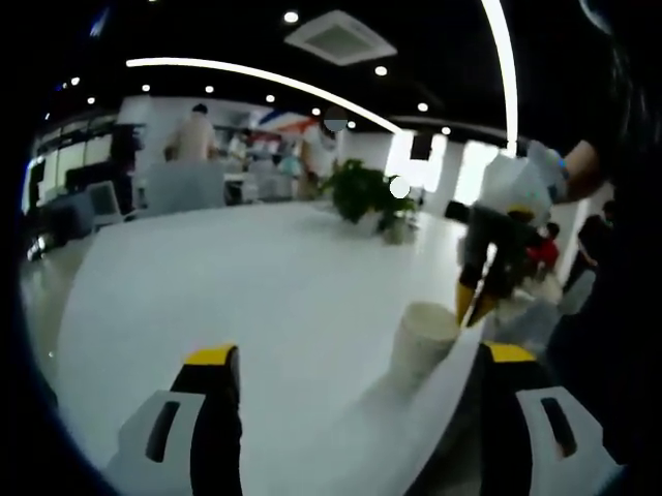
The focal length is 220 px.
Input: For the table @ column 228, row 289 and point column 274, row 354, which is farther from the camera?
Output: The table @ column 228, row 289.
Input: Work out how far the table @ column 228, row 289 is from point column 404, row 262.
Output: Around 528 millimetres.
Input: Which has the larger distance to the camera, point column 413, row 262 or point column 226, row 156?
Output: Point column 226, row 156.
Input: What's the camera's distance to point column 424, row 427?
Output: Around 201 millimetres.
